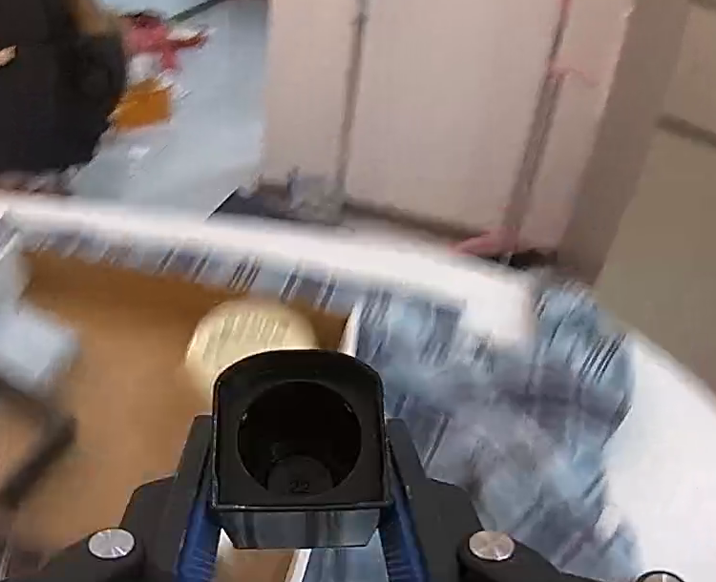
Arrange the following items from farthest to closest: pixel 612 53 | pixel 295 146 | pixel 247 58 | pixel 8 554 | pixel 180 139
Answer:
pixel 247 58 → pixel 180 139 → pixel 295 146 → pixel 612 53 → pixel 8 554

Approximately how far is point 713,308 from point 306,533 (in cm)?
134.6

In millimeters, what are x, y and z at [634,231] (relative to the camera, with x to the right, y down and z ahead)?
(578, -120, 1123)

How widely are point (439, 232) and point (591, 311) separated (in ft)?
4.414

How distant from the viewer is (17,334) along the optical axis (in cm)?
31.7

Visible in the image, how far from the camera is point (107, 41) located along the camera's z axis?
125.7cm

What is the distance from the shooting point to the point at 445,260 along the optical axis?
488 millimetres

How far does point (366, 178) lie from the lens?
1722 millimetres

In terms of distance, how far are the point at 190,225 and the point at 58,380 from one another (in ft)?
0.631

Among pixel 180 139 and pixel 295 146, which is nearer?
pixel 295 146

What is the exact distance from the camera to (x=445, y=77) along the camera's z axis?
4.885 ft

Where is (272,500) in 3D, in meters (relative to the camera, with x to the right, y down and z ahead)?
(-0.014, 0.035, 0.093)

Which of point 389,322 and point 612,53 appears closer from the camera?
point 389,322

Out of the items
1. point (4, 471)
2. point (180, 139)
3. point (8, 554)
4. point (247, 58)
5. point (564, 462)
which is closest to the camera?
point (8, 554)

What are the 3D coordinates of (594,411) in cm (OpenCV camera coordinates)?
(14.8, 7.4, 34.1)

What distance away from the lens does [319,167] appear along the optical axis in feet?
5.697

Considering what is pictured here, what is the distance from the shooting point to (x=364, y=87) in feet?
5.100

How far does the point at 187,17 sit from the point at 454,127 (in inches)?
107.27

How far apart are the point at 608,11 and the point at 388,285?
4.113ft

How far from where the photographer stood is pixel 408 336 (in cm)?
38.9

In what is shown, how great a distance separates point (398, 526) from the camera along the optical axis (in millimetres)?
87

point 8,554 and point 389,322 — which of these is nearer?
point 8,554

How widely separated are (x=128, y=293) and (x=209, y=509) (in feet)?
1.003
